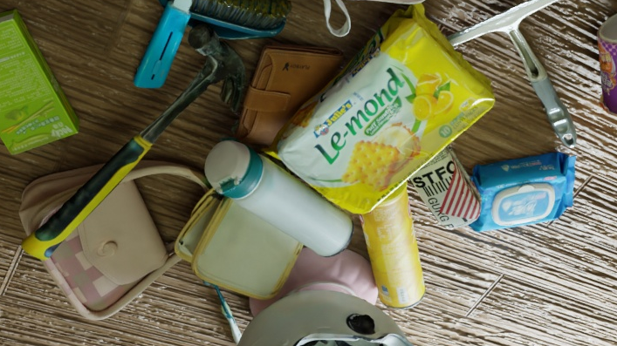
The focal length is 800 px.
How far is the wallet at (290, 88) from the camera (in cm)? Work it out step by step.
Edges: (327, 49), (243, 141)
Real size parallel to the image plane ≈ 14.6 cm
Apparent size = √((327 − 243)² + (141 − 49)²) = 125 px
Distance = focal length × real size / apparent size = 800 × 14.6 / 125 = 93.4 cm
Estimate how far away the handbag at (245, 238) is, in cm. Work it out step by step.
Edges: (187, 220), (284, 282)
Real size parallel to the image plane ≈ 14.8 cm
Apparent size = √((284 − 187)² + (282 − 220)²) = 115 px
Distance = focal length × real size / apparent size = 800 × 14.8 / 115 = 103.0 cm
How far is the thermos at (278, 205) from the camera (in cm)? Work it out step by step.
Edges: (208, 152), (350, 240)
Real size parallel to the image plane ≈ 20.1 cm
Apparent size = √((350 − 208)² + (240 − 152)²) = 167 px
Distance = focal length × real size / apparent size = 800 × 20.1 / 167 = 96.3 cm
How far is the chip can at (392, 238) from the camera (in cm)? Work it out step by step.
Edges: (385, 200), (406, 308)
Real size parallel to the image plane ≈ 14.9 cm
Apparent size = √((406 − 385)² + (308 − 200)²) = 110 px
Distance = focal length × real size / apparent size = 800 × 14.9 / 110 = 108.4 cm
